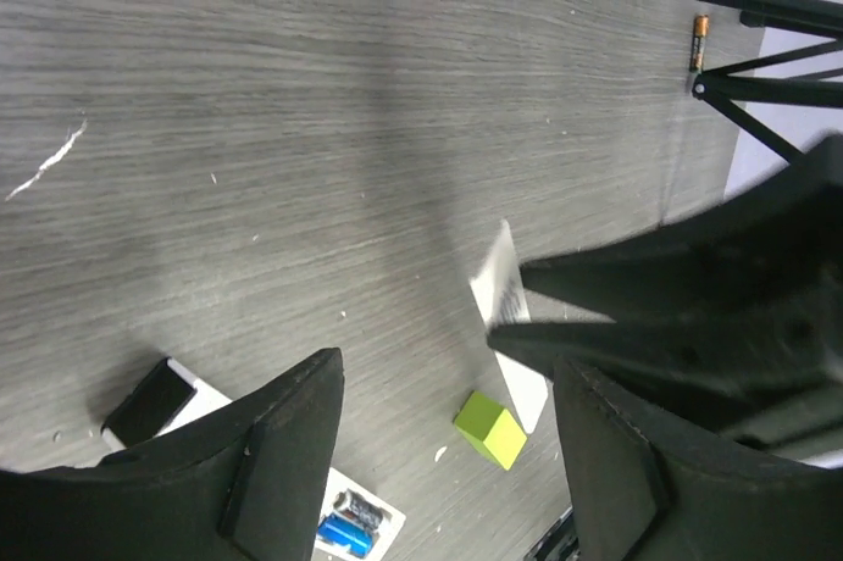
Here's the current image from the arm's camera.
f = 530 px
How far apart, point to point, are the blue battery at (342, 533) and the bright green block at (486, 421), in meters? 0.107 meters
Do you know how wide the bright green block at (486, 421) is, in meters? 0.030 meters
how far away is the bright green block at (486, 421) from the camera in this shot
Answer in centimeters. 30.7 centimeters
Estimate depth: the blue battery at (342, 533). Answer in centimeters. 23.0 centimeters
